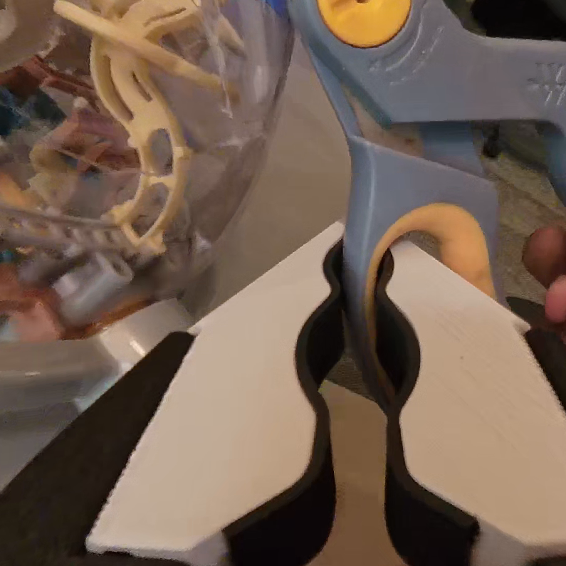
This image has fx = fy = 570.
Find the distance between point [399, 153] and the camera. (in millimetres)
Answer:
109mm
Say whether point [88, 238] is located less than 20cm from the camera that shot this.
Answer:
yes
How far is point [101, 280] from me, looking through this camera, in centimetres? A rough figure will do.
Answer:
14cm
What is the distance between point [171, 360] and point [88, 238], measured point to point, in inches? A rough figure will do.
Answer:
2in
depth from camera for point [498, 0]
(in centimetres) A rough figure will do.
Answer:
202cm
